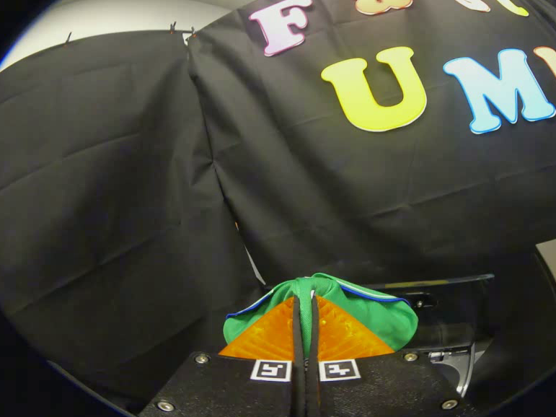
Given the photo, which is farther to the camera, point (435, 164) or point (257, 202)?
point (257, 202)

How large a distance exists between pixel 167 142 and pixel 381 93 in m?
0.720

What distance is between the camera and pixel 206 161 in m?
0.770

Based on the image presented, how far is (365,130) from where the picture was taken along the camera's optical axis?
656mm

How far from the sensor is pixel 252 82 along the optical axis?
728mm

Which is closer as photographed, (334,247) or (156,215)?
(156,215)

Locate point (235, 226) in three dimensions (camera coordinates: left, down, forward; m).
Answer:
(0.144, 0.068, 0.786)

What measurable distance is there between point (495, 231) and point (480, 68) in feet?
2.102

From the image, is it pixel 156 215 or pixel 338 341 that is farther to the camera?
pixel 156 215

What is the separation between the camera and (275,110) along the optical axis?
0.728 metres

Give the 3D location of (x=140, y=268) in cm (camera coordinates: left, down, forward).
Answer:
(41.0, 20.0, 59.1)

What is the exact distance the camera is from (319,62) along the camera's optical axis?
2.113 ft

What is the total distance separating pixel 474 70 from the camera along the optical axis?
16.27 inches

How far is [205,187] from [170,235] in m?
0.213

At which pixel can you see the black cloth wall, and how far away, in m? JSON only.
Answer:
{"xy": [132, 182], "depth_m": 0.608}

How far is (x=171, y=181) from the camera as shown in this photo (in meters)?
0.701

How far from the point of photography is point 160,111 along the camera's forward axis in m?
0.698

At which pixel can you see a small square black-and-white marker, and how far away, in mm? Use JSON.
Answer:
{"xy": [270, 371], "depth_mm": 65}

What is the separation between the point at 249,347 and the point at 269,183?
2.293 ft
